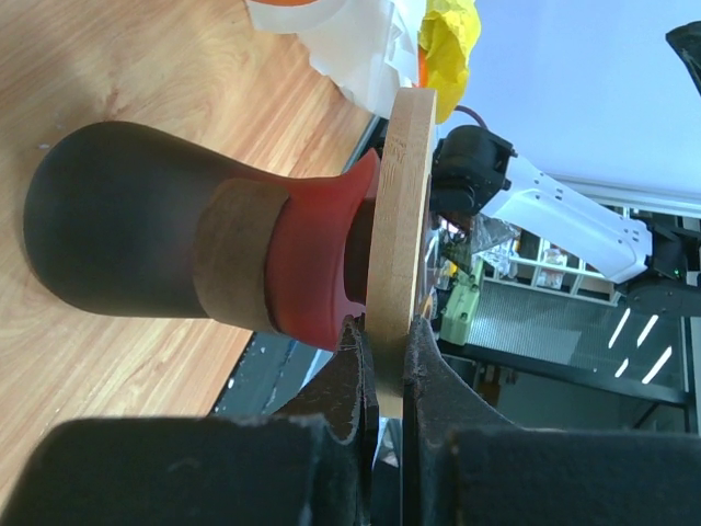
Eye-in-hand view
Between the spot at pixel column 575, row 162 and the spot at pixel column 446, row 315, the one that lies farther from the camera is the spot at pixel column 446, row 315.
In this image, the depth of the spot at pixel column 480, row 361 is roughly 4.423 meters.
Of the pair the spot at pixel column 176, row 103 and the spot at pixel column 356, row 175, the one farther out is the spot at pixel column 176, row 103.
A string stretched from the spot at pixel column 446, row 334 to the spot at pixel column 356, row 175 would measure 4.472 meters.
